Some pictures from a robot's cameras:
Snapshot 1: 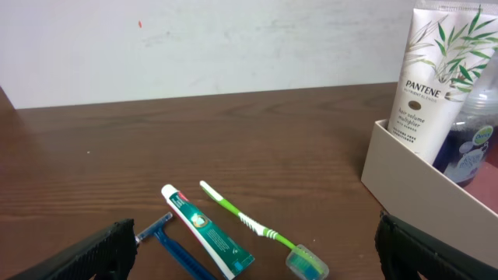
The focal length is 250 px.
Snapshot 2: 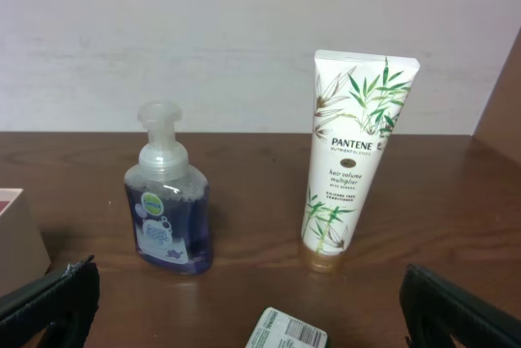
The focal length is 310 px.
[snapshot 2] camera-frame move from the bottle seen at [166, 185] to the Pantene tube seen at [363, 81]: 152 mm to the right, 77 mm up and 34 mm back
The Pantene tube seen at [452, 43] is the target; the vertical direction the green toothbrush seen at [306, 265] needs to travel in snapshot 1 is up.
